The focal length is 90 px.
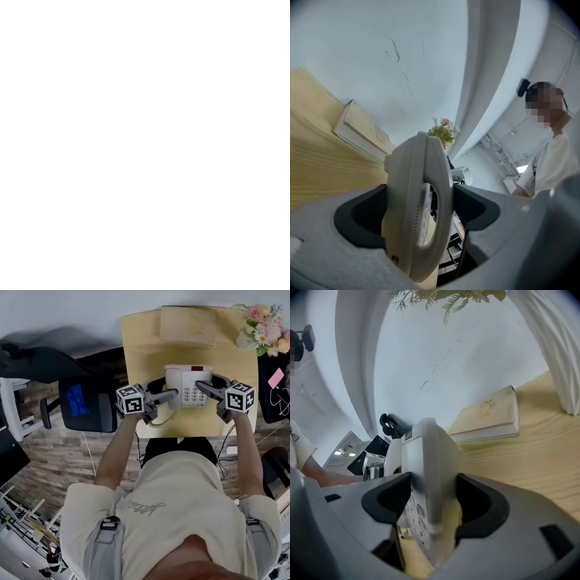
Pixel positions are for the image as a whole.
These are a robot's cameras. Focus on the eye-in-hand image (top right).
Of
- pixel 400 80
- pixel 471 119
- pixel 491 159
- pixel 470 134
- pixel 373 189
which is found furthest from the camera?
pixel 491 159

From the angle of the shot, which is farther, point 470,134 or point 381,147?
point 470,134

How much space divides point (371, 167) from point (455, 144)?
1.528 m

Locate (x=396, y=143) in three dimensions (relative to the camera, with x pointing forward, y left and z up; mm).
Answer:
(552, 267, 6)

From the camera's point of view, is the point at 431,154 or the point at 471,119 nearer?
the point at 431,154

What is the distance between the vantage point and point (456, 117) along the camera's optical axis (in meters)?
0.808

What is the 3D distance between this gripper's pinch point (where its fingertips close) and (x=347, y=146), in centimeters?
21.3

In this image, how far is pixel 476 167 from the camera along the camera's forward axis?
3.204 meters

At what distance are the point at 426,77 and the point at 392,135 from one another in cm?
36.3

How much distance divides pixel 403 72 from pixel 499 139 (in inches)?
121.45

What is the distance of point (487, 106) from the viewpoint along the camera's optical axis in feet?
1.959

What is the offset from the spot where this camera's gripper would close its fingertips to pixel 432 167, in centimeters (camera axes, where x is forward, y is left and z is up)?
(-3.6, -0.4, 3.3)

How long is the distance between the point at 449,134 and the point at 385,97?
32.8 centimetres

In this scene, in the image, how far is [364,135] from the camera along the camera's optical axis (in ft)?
0.575

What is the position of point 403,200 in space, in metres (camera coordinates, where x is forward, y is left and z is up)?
(0.062, 0.025, -0.048)

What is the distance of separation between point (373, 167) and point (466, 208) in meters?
0.259

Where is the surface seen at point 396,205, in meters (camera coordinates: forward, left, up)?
(0.063, 0.033, -0.056)

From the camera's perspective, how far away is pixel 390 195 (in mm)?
69

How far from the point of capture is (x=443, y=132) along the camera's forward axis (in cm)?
41.3

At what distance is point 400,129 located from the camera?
47.6 centimetres

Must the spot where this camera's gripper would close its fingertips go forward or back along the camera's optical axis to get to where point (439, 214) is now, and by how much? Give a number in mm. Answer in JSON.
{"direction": "back", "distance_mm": 50}

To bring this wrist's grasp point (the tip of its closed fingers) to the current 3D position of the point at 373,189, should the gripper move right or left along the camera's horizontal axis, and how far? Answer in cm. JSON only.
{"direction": "left", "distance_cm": 4.6}

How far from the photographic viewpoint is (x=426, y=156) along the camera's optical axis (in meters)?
0.078

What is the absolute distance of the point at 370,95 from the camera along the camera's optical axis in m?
0.232

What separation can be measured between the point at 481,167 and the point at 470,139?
2560 millimetres

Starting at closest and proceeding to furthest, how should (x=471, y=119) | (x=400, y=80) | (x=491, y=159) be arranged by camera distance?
(x=400, y=80) < (x=471, y=119) < (x=491, y=159)

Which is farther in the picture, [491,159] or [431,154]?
[491,159]
